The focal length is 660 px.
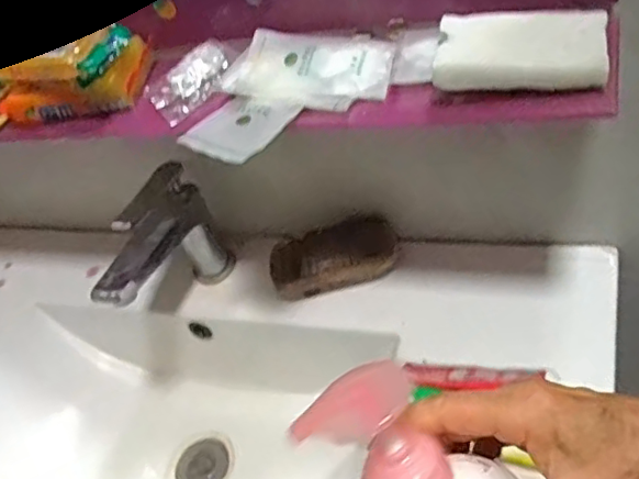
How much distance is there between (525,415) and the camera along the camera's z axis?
280 mm

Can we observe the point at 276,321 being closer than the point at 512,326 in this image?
No

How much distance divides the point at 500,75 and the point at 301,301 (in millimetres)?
327

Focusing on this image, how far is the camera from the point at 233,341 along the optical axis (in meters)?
0.690

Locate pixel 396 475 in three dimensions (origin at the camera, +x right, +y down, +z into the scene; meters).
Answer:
(0.033, 0.100, 0.280)

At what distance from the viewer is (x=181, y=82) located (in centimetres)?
50.9

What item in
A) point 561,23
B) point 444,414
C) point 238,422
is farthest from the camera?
point 238,422

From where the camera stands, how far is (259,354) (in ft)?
2.234

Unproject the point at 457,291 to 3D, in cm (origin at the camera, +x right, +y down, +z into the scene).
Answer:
(12.5, 4.7, 60.0)

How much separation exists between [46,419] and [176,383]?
143 millimetres

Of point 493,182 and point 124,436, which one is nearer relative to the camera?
point 493,182

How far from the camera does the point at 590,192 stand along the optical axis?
56.4cm

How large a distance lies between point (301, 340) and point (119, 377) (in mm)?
261

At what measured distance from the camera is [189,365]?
75.1cm

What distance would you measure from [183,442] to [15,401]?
188 mm

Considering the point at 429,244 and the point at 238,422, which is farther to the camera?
the point at 238,422

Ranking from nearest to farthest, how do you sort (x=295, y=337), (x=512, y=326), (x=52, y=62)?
(x=52, y=62) → (x=512, y=326) → (x=295, y=337)

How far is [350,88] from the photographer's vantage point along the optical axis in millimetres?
447

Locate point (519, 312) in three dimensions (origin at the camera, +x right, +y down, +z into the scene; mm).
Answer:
(170, 62, 559)

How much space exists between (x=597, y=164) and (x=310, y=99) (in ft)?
0.853

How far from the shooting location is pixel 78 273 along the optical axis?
801mm

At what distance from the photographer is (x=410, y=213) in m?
0.661

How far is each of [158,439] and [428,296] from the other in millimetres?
357
